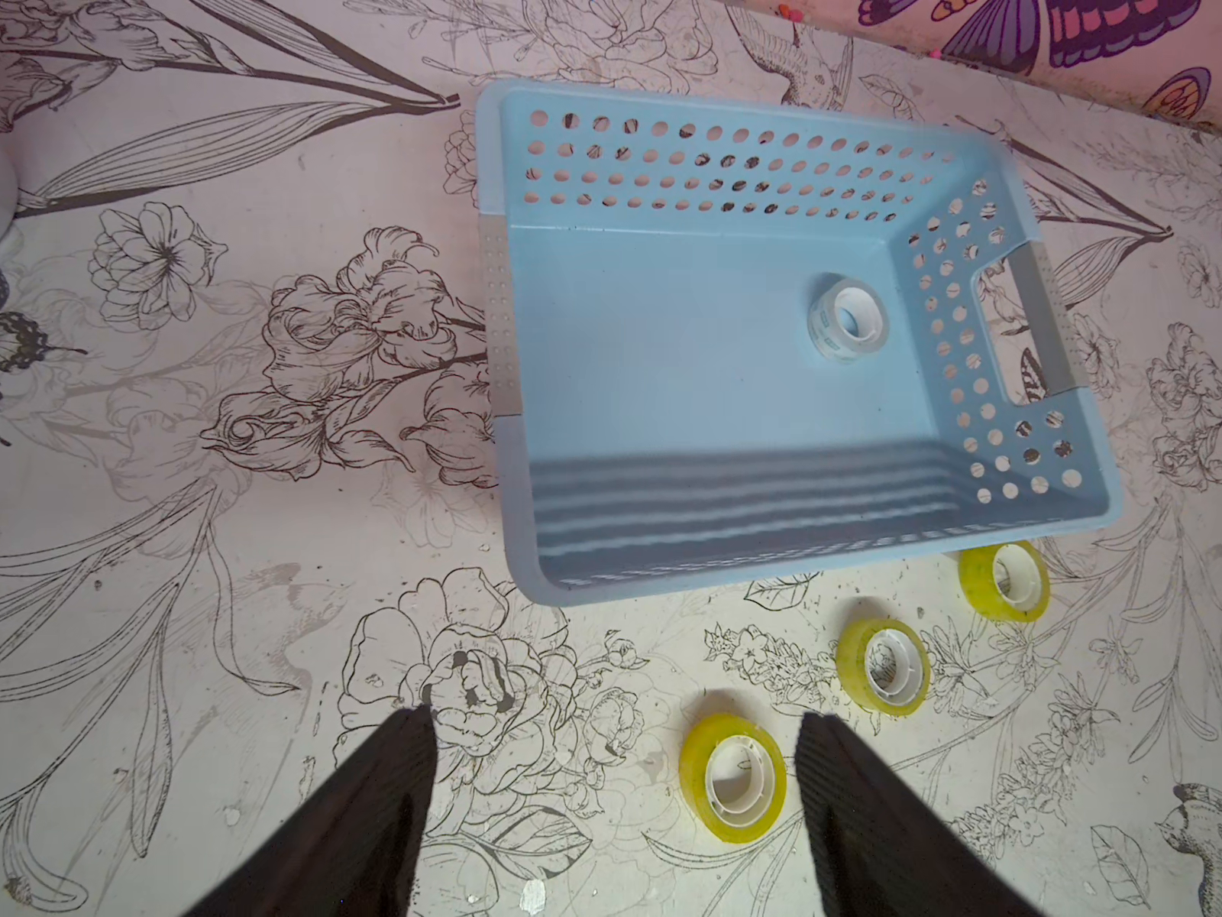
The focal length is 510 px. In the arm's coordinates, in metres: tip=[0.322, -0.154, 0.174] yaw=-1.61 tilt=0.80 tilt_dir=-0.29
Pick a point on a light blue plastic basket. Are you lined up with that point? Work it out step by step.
Light blue plastic basket: at (702, 456)
Where the gripper would land if lowered vertically: (533, 667)
Offset right in the image ≈ 0.088 m
Offset up in the image ≈ 0.103 m
Image right, in the arm's axes = (cos(yaw), sin(yaw)) = (cos(-1.61), sin(-1.61)) = (-0.039, -0.999)
Image up, in the arm's axes = (-sin(yaw), cos(yaw)) = (0.999, -0.039)
Move = offset right × image right + offset up × image up = 0.088 × (-0.039, -0.999) + 0.103 × (0.999, -0.039) = (0.099, -0.092) m
Target = tip + move = (0.322, -0.154) + (0.099, -0.092) = (0.421, -0.246) m
Distance to move = √(0.099² + (-0.092)²) = 0.135 m
Lined up (within 0.02 m)? 0.135 ≥ 0.02, so no
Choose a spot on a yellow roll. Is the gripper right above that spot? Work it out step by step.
Yellow roll: at (732, 769)
Where the gripper would land if lowered vertically: (533, 667)
Offset right in the image ≈ 0.101 m
Offset up in the image ≈ -0.046 m
Image right, in the arm's axes = (cos(yaw), sin(yaw)) = (cos(-1.61), sin(-1.61)) = (-0.039, -0.999)
Image up, in the arm's axes = (-sin(yaw), cos(yaw)) = (0.999, -0.039)
Move = offset right × image right + offset up × image up = 0.101 × (-0.039, -0.999) + (-0.046) × (0.999, -0.039) = (-0.050, -0.099) m
Target = tip + move = (0.322, -0.154) + (-0.050, -0.099) = (0.272, -0.253) m
Distance to move = √((-0.050)² + (-0.099)²) = 0.111 m
Lined up (within 0.02 m)? 0.111 ≥ 0.02, so no
